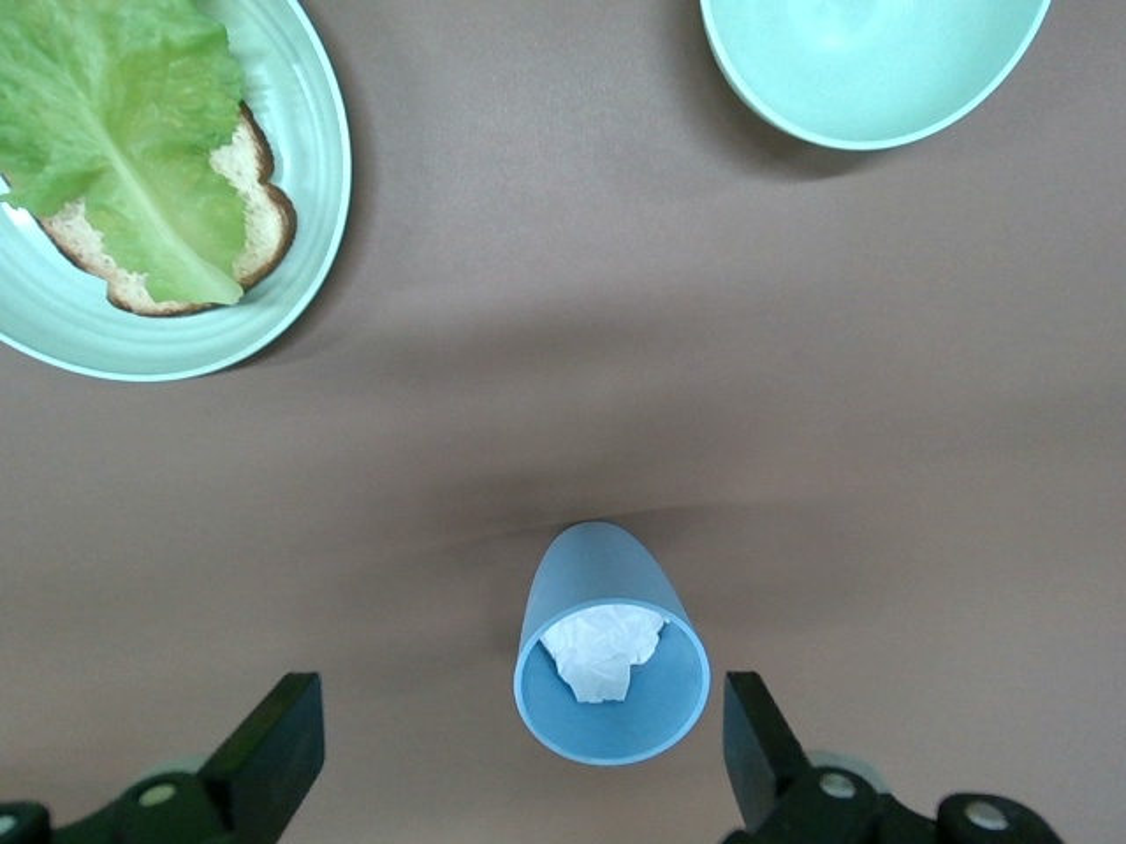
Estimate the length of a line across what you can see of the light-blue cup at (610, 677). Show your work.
True size ≈ 10.0 cm
Edges: (547, 552), (650, 757)
Size in the image = √((650 − 547)² + (757 − 552)²) = 229 px
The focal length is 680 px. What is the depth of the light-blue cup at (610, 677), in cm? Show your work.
Distance from the camera = focal length × true size ÷ size in the image = 680 × 10.0 ÷ 229 = 29.7 cm
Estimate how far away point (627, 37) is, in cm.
29.9
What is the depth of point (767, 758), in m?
0.115
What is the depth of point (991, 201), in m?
0.326
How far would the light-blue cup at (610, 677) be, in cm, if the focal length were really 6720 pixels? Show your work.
Distance from the camera = focal length × true size ÷ size in the image = 6720 × 10.0 ÷ 229 = 293.4 cm
